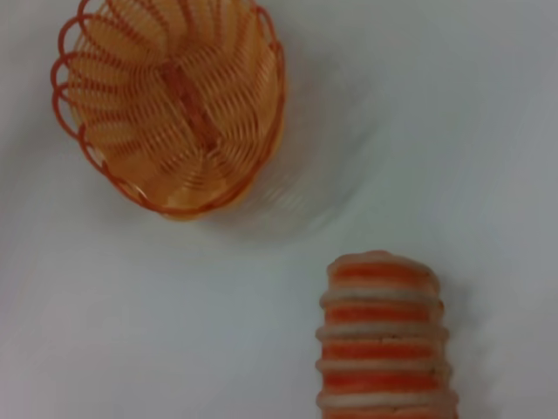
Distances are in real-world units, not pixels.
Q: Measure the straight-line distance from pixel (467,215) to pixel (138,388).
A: about 20.2 cm
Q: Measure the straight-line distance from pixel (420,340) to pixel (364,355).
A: about 2.6 cm
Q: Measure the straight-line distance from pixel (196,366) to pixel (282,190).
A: about 11.1 cm
